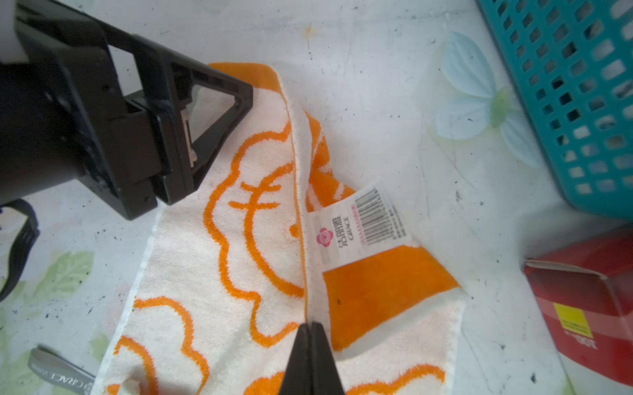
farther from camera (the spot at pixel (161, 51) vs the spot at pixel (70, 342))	spot at pixel (70, 342)
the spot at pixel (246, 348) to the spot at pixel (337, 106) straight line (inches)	7.1
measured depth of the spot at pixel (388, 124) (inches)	6.8
